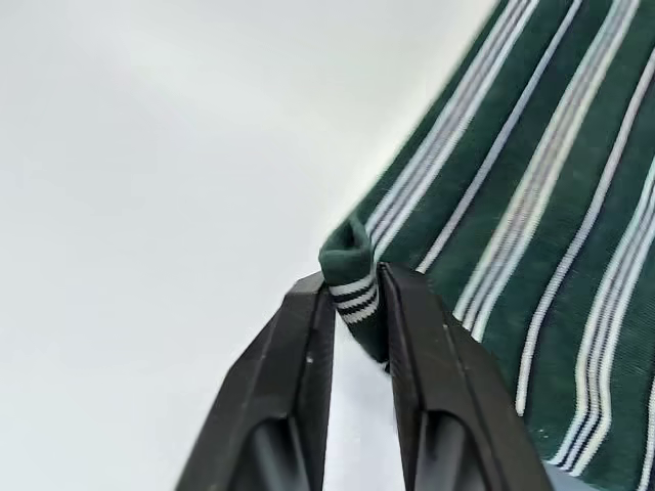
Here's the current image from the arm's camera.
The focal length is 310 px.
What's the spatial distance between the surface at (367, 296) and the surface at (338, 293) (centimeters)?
Straight line: 0.8 centimeters.
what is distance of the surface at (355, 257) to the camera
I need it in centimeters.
That's 7.8 centimeters.
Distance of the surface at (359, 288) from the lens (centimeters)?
Looks like 7.8 centimeters.
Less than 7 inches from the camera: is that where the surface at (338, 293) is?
yes
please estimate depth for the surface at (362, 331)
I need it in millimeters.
Approximately 84 millimeters.
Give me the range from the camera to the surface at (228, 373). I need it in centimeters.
It's about 6.1 centimeters away.
